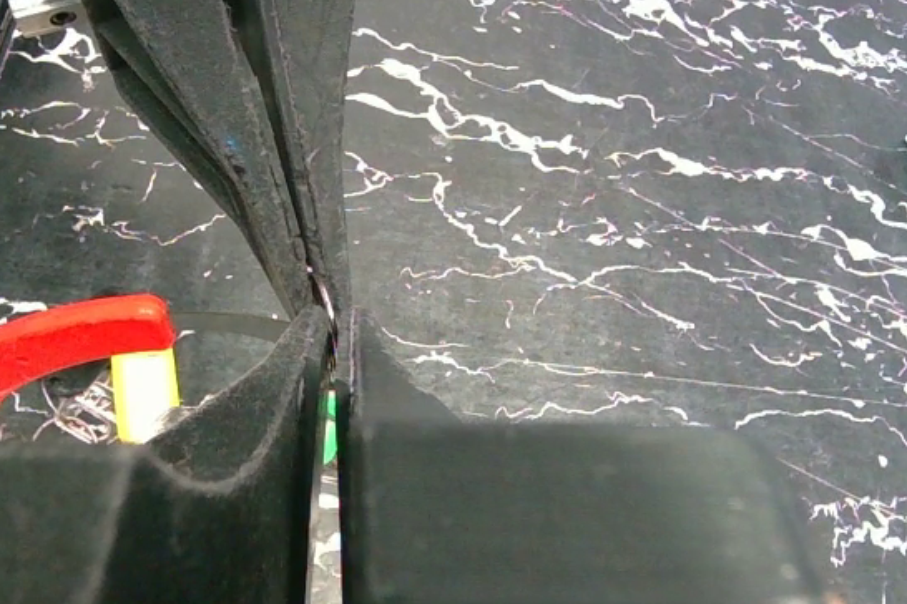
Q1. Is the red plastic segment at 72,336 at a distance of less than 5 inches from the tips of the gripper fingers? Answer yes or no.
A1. yes

